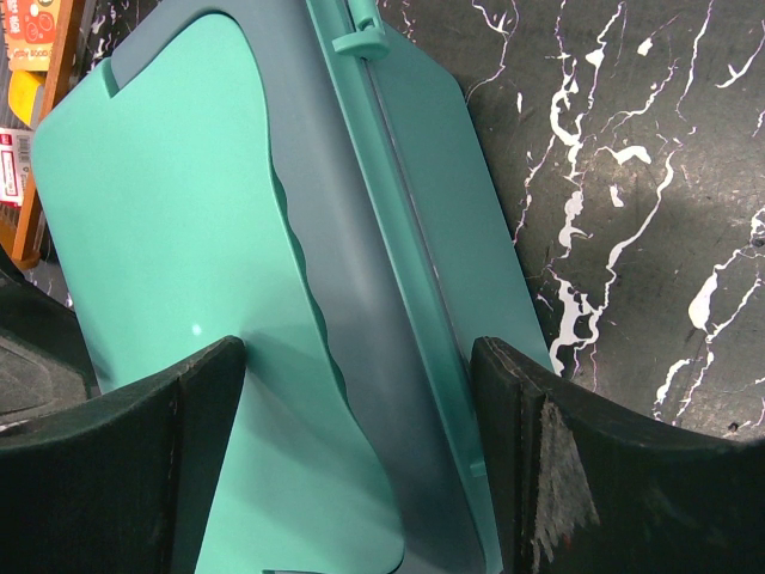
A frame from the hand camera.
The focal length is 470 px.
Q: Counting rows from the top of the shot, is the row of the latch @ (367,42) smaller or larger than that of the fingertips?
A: Smaller.
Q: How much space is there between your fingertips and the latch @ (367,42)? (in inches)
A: ~3.5 in.
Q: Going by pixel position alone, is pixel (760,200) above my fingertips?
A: Yes.
